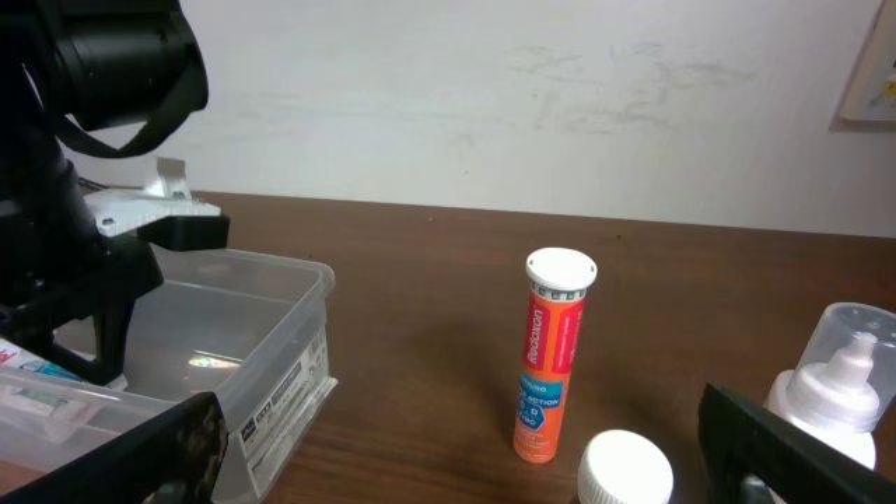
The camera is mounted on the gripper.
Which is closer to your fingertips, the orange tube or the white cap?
the white cap
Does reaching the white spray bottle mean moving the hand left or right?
right
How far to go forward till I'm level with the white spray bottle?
0.072 m
